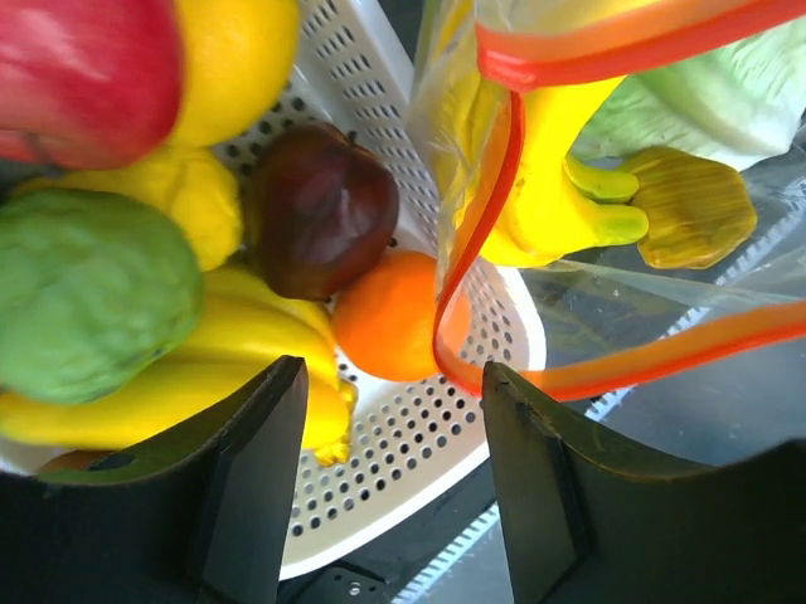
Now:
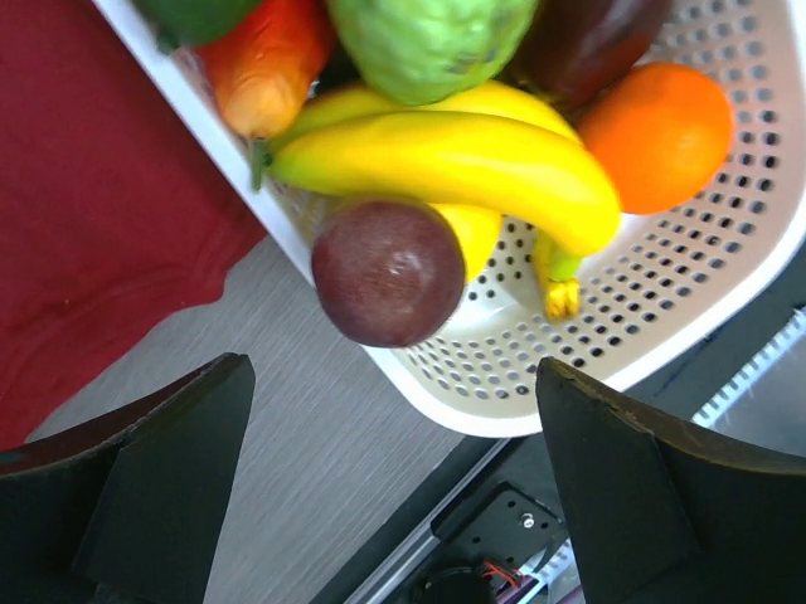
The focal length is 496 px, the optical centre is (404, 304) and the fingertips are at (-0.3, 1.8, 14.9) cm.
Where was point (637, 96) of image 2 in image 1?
[367, 301]
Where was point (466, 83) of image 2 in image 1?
[130, 378]
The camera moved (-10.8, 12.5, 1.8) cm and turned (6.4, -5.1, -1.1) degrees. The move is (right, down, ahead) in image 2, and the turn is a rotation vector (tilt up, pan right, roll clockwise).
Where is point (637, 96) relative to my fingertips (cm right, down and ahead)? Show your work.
Same point in image 1: (367, 301)
Lens distortion: small
With the camera's turn undone = (367, 301) rotated by (-6.4, 5.1, 1.1) degrees = (411, 356)
Parallax in y = 356 - 96 = 260 px
Pixels from centre = 356 - 304 = 52 px
Depth = (focal length × move down - pixels from centre × move ahead) / parallax = (496 × 12.5 - 52 × 1.8) / 260 = (6200 - 93.6) / 260 = 6106.4 / 260 = 23.5 cm
Right of the camera ≈ 11.2 cm
Down from the camera ≈ -10.0 cm
Offset = (right, down, depth) - fingertips = (11.2, -10.0, 23.5) - (-0.3, 1.8, 14.9) = (11.5, -11.8, 8.6) cm
Between the fingers? no
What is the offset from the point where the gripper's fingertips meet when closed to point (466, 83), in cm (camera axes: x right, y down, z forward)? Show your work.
Same point in image 1: (130, 378)
Lens distortion: small
With the camera's turn undone = (130, 378) rotated by (-6.4, 5.1, 1.1) degrees = (178, 426)
Parallax in y = 426 - 83 = 343 px
Pixels from centre = 426 - 304 = 122 px
Depth = (focal length × move down - pixels from centre × move ahead) / parallax = (496 × 12.5 - 122 × 1.8) / 343 = (6200 - 219.6) / 343 = 5980.4 / 343 = 17.4 cm
Right of the camera = (x - centre x) × depth / focal length = (466 - 404) × 17.4 / 496 = 2.2 cm
Down from the camera = (y - centre y) × depth / focal length = (83 - 304) × 17.4 / 496 = -7.8 cm
Offset = (right, down, depth) - fingertips = (2.2, -7.8, 17.4) - (-0.3, 1.8, 14.9) = (2.5, -9.6, 2.5) cm
Between the fingers? no
